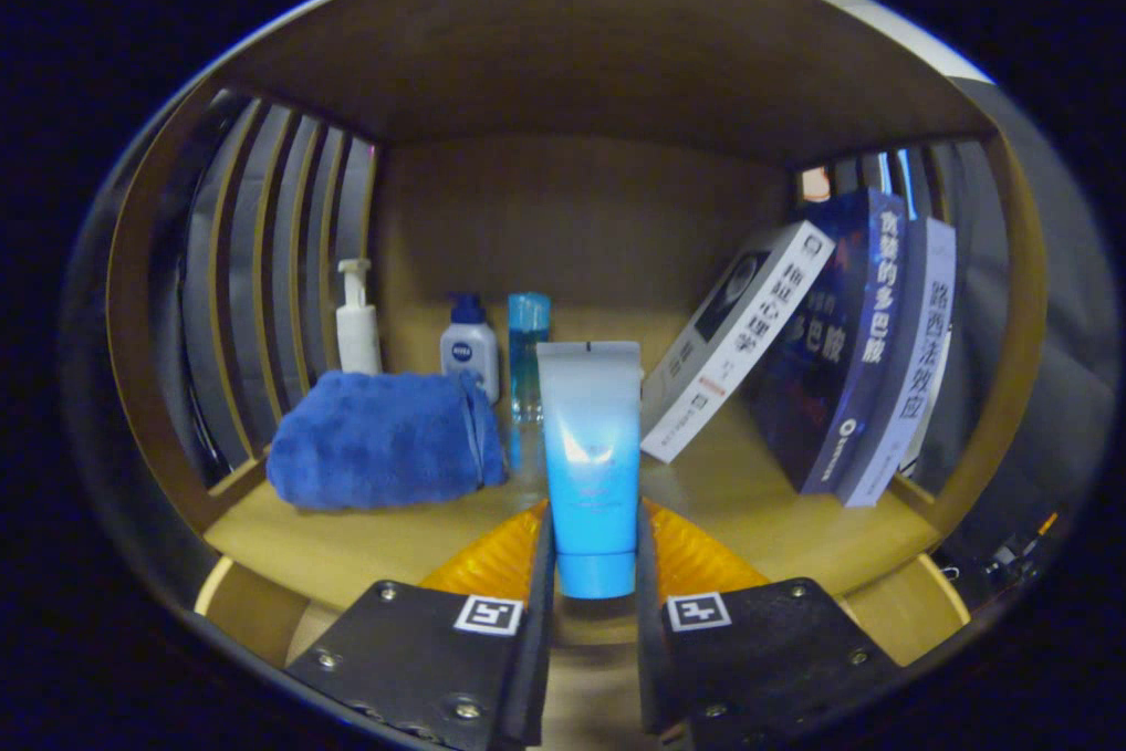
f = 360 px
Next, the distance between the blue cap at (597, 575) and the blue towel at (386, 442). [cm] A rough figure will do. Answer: 15 cm
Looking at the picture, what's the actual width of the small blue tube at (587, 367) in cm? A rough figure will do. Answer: 3 cm
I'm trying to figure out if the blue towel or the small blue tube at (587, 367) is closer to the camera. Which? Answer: the small blue tube
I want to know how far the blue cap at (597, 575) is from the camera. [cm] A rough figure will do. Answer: 11 cm
